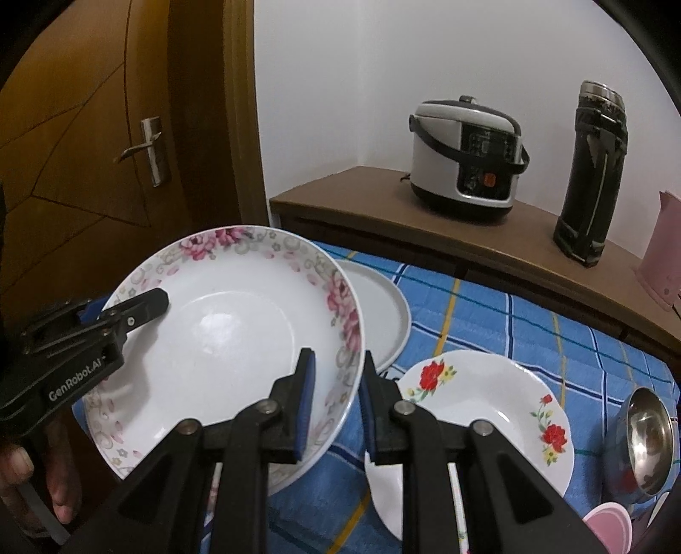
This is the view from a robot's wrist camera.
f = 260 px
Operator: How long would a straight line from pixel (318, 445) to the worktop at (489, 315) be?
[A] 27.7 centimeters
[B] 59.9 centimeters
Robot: A
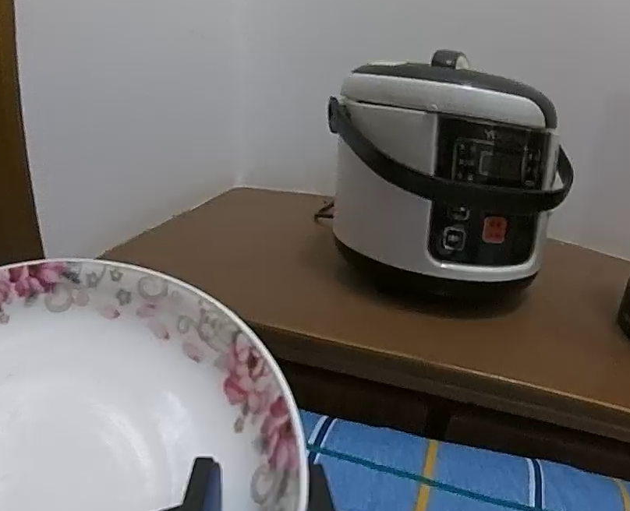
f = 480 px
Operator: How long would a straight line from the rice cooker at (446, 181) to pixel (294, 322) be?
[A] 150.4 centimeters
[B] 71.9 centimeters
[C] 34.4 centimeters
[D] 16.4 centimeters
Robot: D
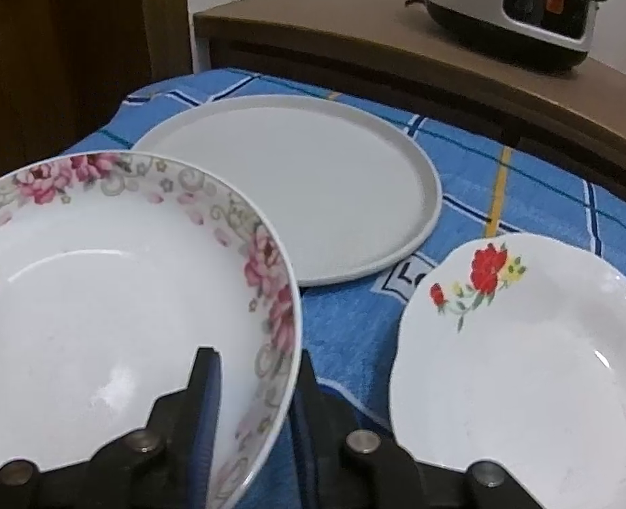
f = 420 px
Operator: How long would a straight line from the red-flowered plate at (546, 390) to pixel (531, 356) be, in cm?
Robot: 1.8 centimeters
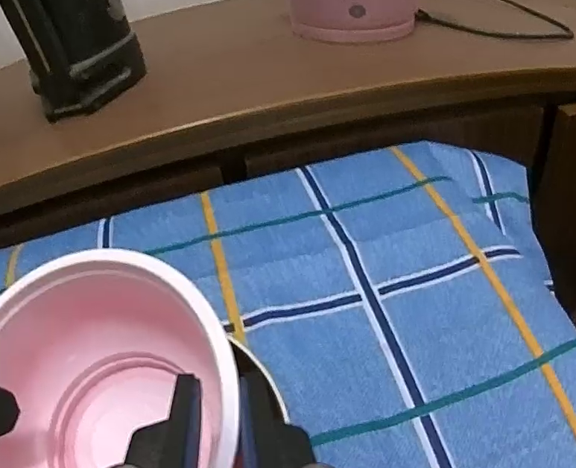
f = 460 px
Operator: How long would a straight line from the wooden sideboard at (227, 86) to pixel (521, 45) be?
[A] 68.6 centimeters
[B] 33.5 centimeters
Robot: B
